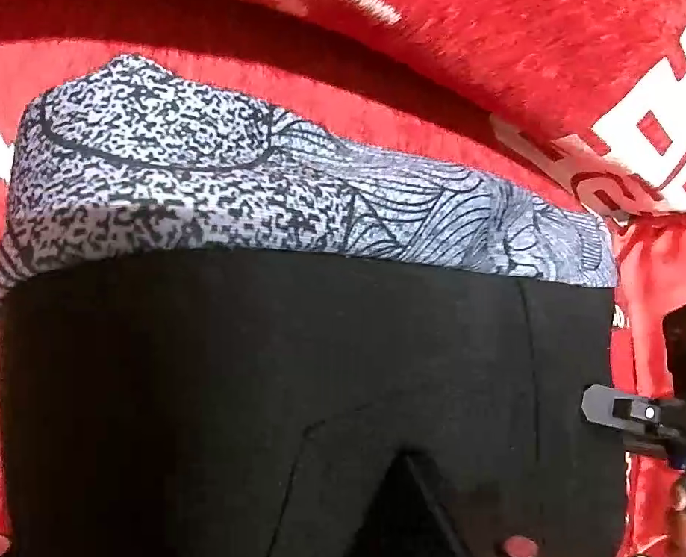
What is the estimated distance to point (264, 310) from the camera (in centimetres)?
8.0

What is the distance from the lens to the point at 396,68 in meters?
0.265

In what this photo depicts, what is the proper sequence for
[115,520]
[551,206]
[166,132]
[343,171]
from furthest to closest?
[551,206] > [343,171] > [166,132] > [115,520]

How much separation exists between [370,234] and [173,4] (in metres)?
0.156

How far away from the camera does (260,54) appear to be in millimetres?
202

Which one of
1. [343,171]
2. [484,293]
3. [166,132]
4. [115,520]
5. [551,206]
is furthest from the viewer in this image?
[551,206]

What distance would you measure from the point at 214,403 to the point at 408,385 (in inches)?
2.04

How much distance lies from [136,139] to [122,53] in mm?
125

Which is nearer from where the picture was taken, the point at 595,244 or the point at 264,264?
the point at 264,264

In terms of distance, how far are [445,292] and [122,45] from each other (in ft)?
0.532

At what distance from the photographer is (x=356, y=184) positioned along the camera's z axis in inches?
3.87

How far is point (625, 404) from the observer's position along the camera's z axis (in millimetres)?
190

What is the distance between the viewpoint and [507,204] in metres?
0.152

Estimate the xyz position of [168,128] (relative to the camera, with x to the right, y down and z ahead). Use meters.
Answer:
(-0.032, -0.029, 0.079)

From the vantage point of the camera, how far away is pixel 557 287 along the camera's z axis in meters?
0.177

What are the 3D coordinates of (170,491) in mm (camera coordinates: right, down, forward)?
(-26, 33, 63)

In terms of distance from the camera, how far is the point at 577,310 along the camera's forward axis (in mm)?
187

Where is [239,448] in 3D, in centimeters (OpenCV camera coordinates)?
(-1.7, 2.8, 7.2)

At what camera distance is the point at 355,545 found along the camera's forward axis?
0.085 metres

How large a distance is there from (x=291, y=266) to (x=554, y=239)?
137 millimetres

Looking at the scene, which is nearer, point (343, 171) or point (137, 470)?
point (137, 470)

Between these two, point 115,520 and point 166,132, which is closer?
point 115,520

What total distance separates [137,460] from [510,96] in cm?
26.3
